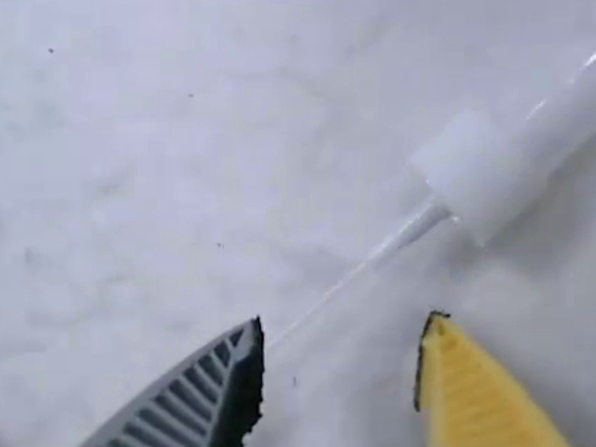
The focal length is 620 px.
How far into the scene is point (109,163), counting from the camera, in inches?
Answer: 6.7in
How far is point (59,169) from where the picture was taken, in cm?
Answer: 17.6cm
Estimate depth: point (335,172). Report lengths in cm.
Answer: 14.5cm
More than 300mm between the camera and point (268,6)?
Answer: no
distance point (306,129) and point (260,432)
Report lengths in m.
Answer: 0.075m
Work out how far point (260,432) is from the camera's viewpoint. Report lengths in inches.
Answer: 6.0in
